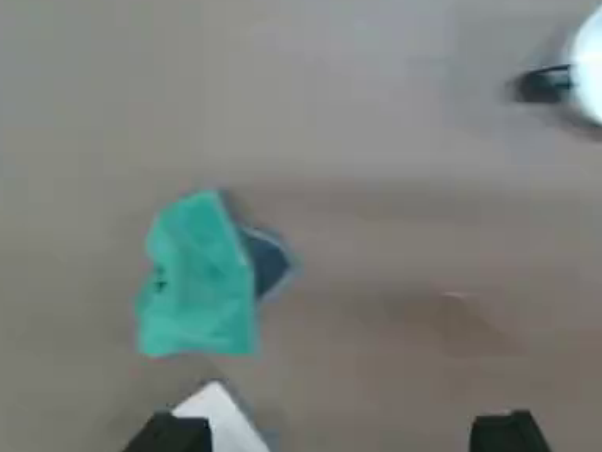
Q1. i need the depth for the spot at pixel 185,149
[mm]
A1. It's about 525 mm away.

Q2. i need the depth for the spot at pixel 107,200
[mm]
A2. It's about 548 mm away.

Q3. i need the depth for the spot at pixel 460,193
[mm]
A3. It's about 491 mm away.

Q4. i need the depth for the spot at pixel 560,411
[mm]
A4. It's about 514 mm away.

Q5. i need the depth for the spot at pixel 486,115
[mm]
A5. It's about 474 mm away.

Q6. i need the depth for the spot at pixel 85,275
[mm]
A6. It's about 567 mm away.

